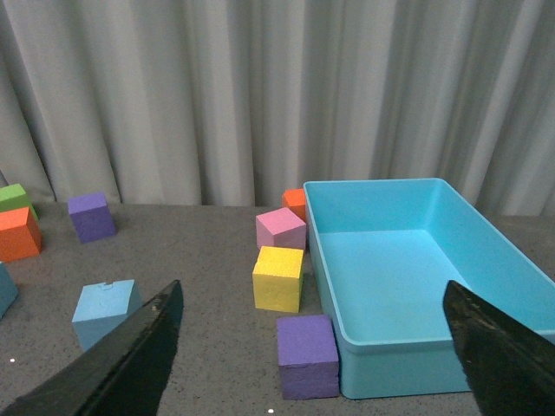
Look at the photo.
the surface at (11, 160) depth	67 centimetres
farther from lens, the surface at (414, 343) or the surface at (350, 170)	the surface at (350, 170)
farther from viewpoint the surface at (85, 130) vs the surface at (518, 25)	the surface at (85, 130)
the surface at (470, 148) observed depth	67 centimetres
